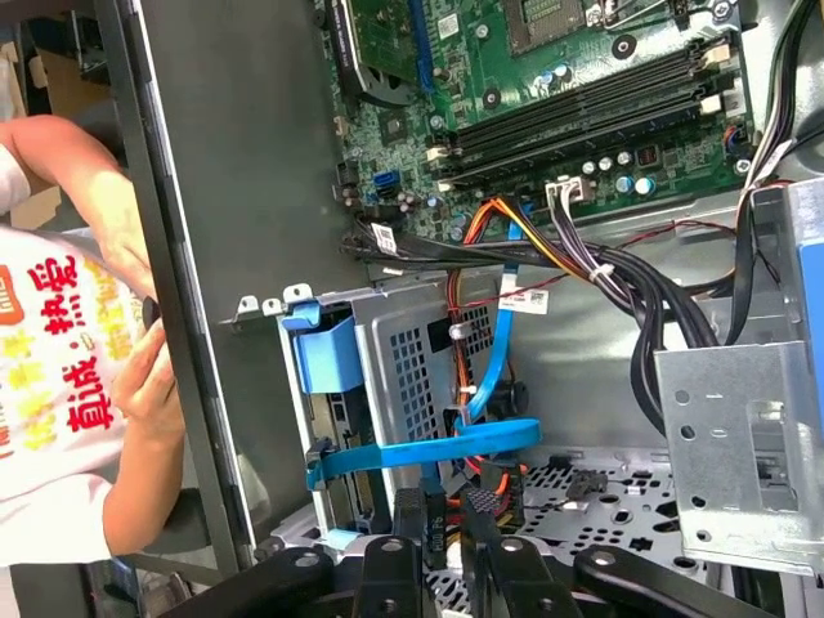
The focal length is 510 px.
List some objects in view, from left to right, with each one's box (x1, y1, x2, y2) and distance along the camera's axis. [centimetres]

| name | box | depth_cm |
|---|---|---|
| silver metal bracket | [221, 295, 285, 333] | 24.6 |
| green motherboard | [317, 0, 754, 242] | 32.1 |
| black cable bundle | [341, 223, 718, 434] | 20.7 |
| black cable bundle | [725, 0, 819, 345] | 22.4 |

